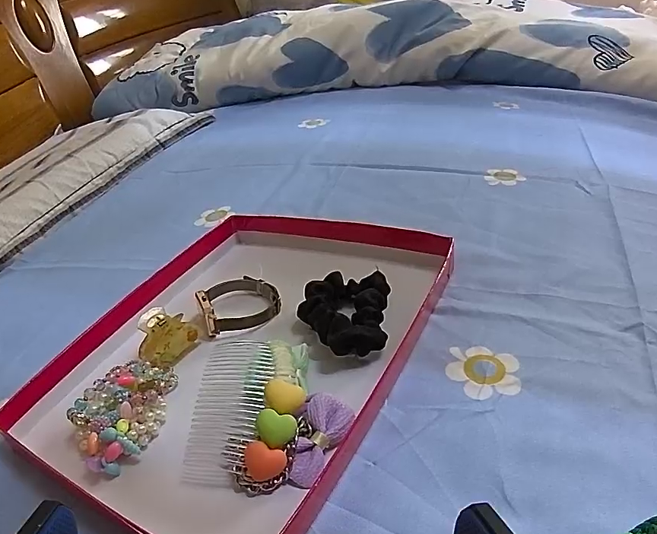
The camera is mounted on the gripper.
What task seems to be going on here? The gripper seems to be sorting or picking up small accessories in a shallow box, though nothing is being held yet.
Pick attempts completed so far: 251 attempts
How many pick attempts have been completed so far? So far, 251 attempts have been completed.
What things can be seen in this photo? A shallow box holding a watch-like band, a black scrunchie, a yellow claw clip, beaded bands, a clear comb and a purple bow with heart decorations sits on a bed with a rolled quilt and a pale striped cloth item.
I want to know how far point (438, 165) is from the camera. Somewhere near 21.1in.
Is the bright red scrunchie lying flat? The scrunchie is black, not red; it lies flat.
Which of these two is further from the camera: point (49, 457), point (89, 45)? Point (89, 45) is deeper.
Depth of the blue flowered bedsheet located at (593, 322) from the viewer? 11.4in, roughly.
